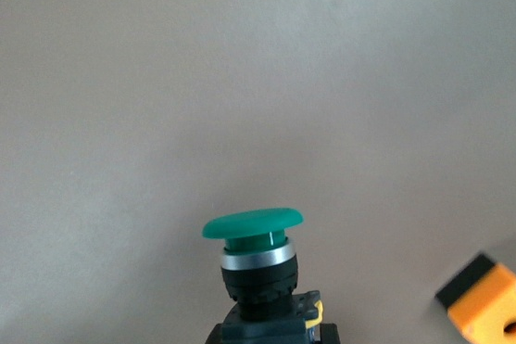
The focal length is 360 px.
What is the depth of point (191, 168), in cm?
33.3
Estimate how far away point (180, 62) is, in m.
0.302
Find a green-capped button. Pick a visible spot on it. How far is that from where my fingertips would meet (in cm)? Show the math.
Where the fingertips would meet: pixel (275, 341), depth ≈ 16.4 cm
Green-capped button: pixel (256, 230), depth ≈ 13.3 cm
Forward = object depth − fingertip depth = 13.3 − 16.4 = -3.1 cm
Right of the fingertips ≈ -0.5 cm
Down from the fingertips ≈ -5.3 cm
Total distance = √(forward² + right² + down²) = √((-3.1)² + (-0.5)² + (-5.3)²) = 6.2 cm
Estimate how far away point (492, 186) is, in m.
0.361
